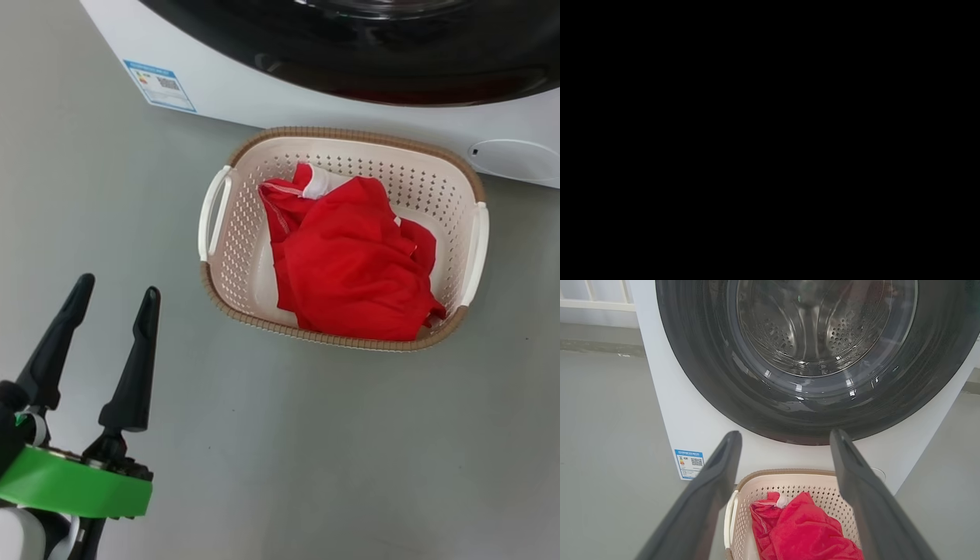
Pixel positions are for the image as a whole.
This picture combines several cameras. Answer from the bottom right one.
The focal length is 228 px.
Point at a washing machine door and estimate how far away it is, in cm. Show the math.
Location: (697, 353)
Opposite edges: (669, 341), (973, 341)
Size in pixels = 973 - 669 = 304 px
Physical size: about 45.3 cm
Distance = focal length * physical size / size in pixels = 228 * 45.3 / 304 = 34.0 cm
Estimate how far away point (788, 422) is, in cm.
42.9
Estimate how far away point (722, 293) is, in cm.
34.6
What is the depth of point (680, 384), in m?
0.428
